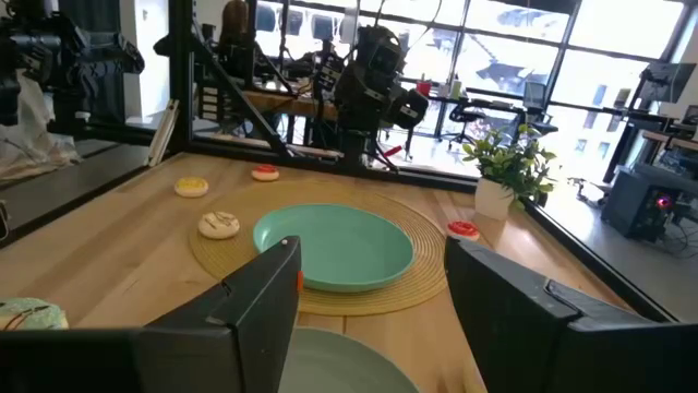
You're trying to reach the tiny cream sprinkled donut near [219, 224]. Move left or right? Left
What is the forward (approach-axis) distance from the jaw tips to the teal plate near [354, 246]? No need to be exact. 0.32 m
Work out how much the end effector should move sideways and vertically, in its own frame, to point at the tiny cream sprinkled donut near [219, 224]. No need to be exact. Left 0.18 m; down 0.14 m
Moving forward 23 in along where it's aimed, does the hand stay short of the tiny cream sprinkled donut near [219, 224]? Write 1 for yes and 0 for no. 0
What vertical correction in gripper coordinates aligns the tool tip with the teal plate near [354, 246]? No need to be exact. Down 0.17 m
